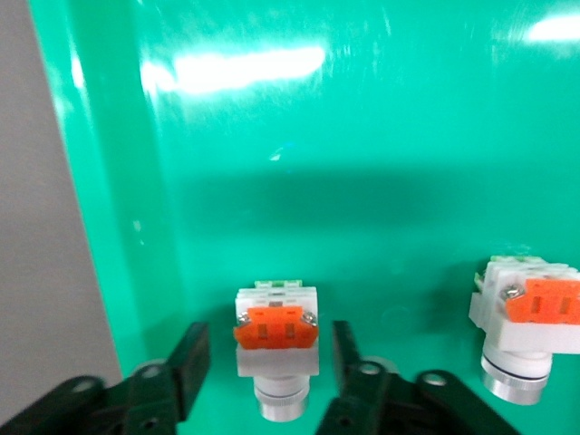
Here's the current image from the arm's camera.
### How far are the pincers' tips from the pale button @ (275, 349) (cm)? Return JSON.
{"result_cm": 1.4}

